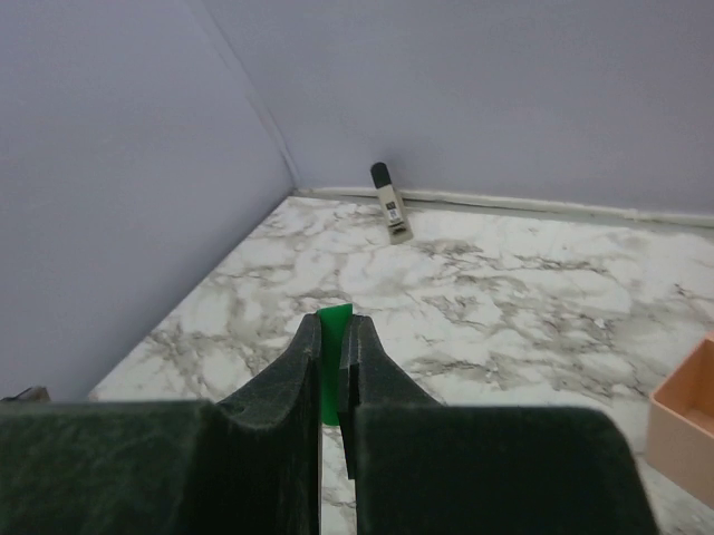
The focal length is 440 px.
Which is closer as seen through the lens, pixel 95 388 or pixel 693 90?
pixel 693 90

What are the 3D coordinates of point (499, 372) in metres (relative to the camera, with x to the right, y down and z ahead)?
(0.135, 0.100, 0.423)

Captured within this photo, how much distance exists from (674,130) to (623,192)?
0.092 metres

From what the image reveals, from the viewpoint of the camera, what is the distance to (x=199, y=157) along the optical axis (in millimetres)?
736

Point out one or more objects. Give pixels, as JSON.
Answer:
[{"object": "green cap", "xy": [333, 361]}]

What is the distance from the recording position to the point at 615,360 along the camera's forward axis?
390 mm

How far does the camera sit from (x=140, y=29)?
25.00 inches

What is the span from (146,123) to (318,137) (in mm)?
272

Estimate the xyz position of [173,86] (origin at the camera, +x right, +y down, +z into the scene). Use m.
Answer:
(-0.291, -0.288, 0.683)

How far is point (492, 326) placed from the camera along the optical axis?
18.33 inches

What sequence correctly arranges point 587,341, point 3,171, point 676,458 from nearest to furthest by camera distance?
point 676,458
point 587,341
point 3,171

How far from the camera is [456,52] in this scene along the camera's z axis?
51.3cm

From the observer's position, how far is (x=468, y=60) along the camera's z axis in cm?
51.2

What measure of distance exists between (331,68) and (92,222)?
41.3cm

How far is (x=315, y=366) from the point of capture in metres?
0.101

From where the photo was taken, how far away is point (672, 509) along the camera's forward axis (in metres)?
0.300

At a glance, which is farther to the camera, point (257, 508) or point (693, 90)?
point (693, 90)

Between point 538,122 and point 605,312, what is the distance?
0.776 ft
